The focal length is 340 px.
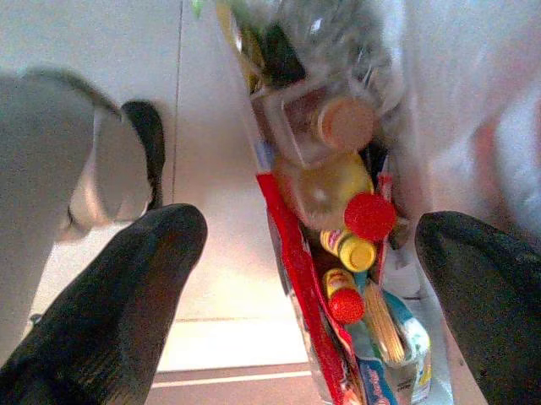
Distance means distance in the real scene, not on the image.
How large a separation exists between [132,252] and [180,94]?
0.54 m

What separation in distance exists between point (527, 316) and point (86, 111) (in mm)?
223

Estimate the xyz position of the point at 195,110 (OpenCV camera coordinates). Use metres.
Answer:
(-0.125, -0.145, 0.575)

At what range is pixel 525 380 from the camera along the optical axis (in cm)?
6.3

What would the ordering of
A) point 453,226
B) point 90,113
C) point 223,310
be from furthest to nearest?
point 223,310 → point 90,113 → point 453,226

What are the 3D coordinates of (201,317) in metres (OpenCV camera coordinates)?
(-0.141, 0.249, 0.704)

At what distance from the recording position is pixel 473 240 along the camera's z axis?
0.08m

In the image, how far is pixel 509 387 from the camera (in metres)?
0.07

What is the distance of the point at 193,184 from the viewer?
2.026 feet

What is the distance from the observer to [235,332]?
730 millimetres

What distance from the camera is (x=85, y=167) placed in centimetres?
19.7

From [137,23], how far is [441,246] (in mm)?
565

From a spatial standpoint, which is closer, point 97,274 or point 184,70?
point 97,274

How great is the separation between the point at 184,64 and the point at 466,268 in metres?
0.55

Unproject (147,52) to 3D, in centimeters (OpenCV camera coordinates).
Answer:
(-19.0, -22.5, 53.0)

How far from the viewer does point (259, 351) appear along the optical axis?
2.481ft

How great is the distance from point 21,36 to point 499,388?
638 millimetres

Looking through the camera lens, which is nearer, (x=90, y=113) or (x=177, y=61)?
(x=90, y=113)

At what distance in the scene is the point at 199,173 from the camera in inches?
24.16

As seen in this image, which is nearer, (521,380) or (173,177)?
(521,380)

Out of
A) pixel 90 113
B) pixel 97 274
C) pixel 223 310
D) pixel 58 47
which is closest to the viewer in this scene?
pixel 97 274

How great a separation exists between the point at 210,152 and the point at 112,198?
38.5 cm

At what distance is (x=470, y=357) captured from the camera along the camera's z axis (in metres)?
0.08
